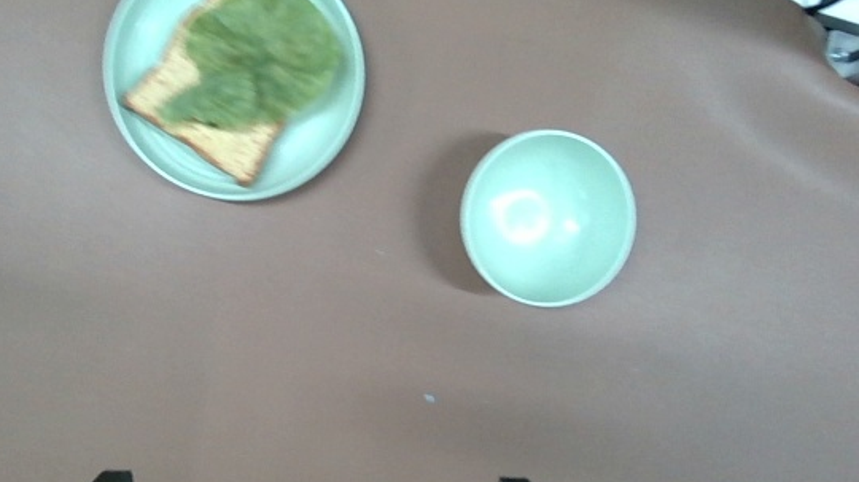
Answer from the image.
- 8.2 centimeters of clearance, enough for the pale green bowl?
- no
- Estimate the distance from the camera to the pale green bowl. No need to be exact.
- approx. 51 centimeters
